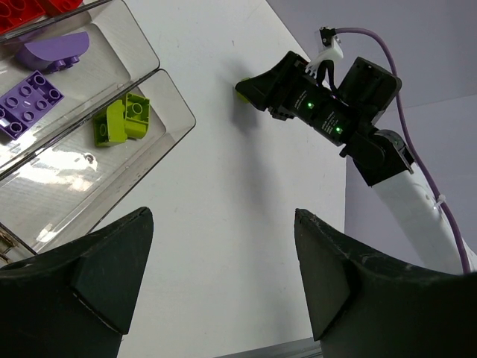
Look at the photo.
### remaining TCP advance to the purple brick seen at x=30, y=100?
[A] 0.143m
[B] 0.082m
A

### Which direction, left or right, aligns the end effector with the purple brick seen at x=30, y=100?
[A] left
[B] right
A

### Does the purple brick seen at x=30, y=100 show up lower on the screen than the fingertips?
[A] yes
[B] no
B

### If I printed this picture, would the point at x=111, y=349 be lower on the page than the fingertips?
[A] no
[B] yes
B

